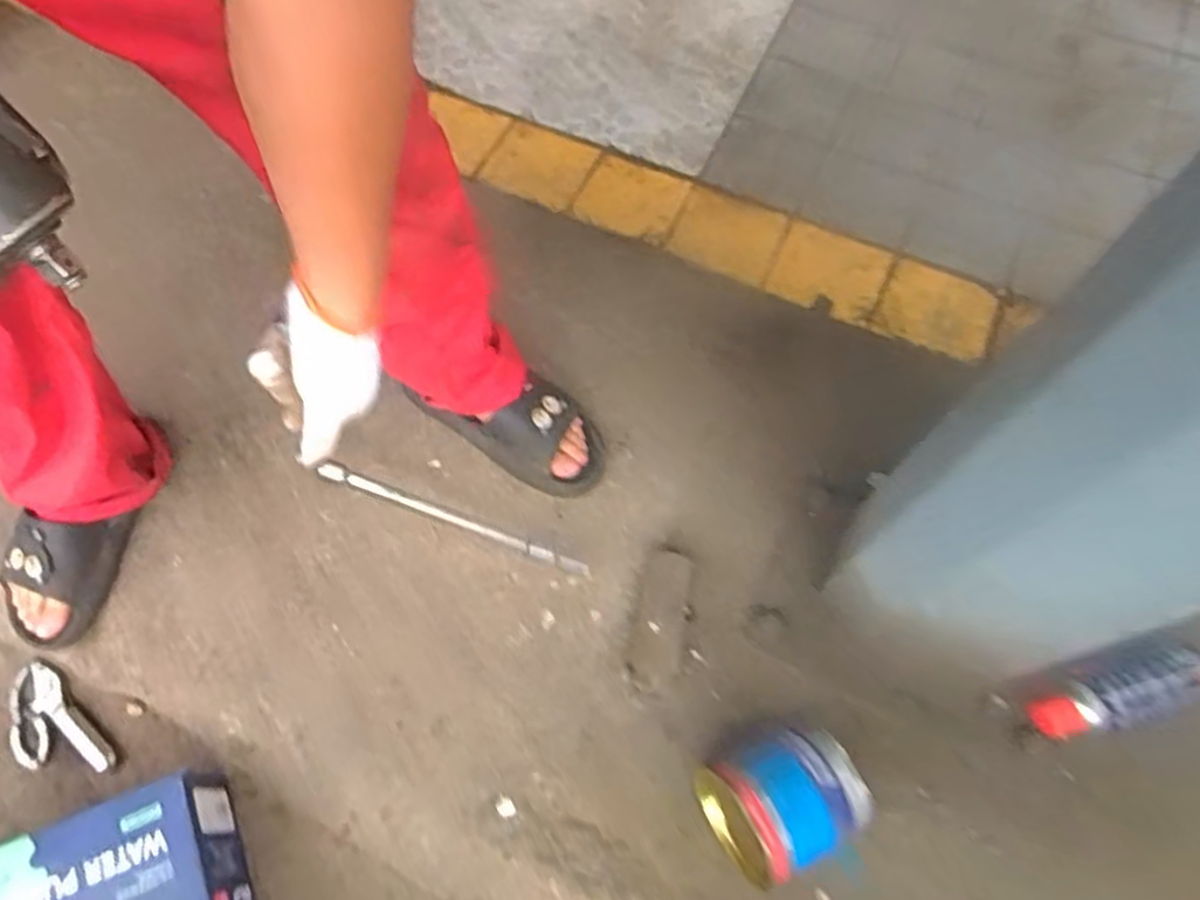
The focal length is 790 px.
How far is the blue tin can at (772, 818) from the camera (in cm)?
74.6
